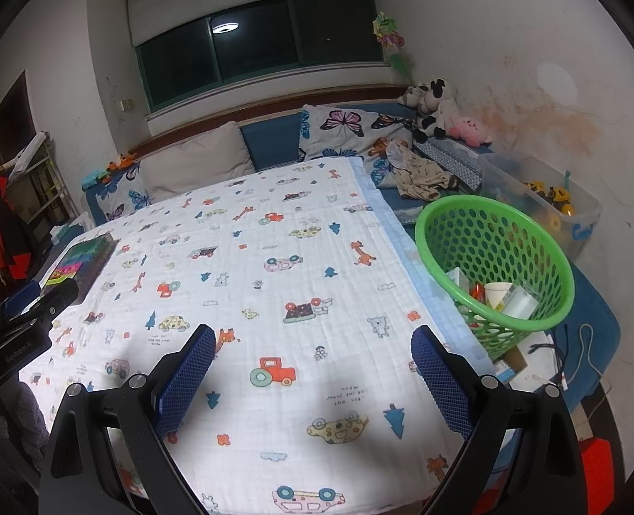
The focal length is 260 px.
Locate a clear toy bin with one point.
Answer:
(552, 196)

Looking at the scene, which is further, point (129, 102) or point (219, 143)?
point (129, 102)

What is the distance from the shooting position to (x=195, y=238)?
0.441m

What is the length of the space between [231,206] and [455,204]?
1.442 feet

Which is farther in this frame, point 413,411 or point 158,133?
point 158,133

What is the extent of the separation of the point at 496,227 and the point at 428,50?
1.435m

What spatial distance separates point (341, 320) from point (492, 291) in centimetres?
30.2

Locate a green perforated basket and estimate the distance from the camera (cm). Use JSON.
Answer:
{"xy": [456, 221], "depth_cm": 40.3}

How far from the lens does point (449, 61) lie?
0.951 m

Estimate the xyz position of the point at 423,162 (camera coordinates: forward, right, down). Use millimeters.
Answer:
(1042, 485, -432)

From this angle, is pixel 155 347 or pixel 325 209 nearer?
pixel 155 347

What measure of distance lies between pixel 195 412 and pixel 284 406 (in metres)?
0.092

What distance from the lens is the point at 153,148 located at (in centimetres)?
138.7

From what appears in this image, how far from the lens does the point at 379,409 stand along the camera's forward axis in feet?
0.608

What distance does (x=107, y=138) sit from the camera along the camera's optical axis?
44.87 inches

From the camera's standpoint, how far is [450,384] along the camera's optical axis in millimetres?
71

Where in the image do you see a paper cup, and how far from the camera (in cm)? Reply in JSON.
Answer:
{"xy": [496, 292], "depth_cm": 36.5}

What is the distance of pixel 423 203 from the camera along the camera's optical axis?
96.4 centimetres

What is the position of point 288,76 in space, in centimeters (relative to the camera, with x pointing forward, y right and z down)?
(161.2, -21.2, -140.1)

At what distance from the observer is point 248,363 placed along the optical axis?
238 millimetres
